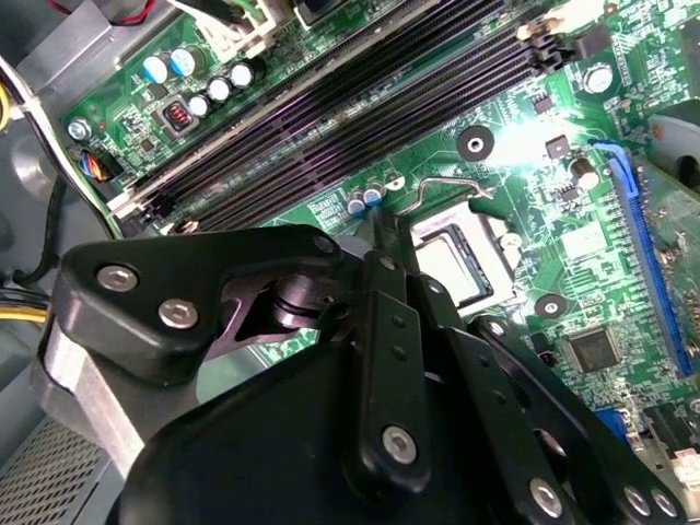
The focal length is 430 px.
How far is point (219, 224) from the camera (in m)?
0.166
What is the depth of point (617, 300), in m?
0.168
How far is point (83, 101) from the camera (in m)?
0.151
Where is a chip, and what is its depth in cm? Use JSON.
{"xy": [594, 352], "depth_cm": 17.8}
